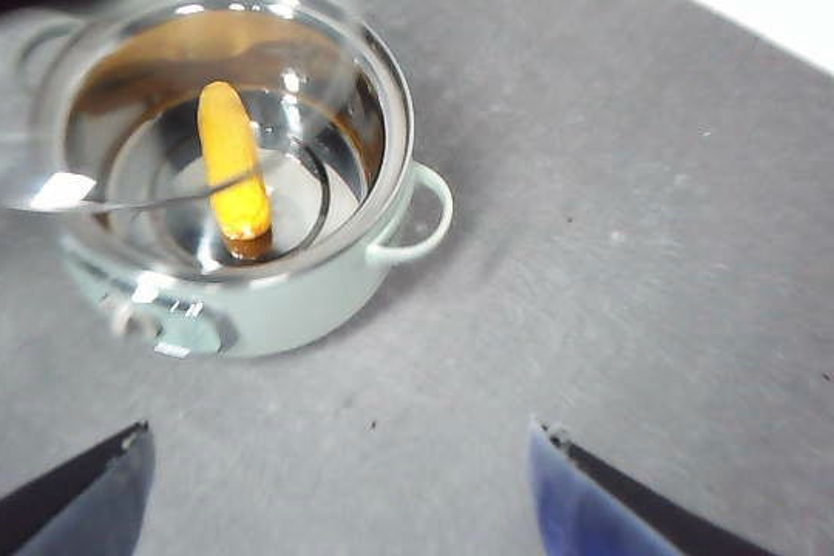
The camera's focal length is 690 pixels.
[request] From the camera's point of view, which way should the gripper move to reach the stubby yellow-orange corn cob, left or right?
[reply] Left.
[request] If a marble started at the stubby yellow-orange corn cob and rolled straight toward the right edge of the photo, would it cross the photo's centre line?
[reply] Yes.
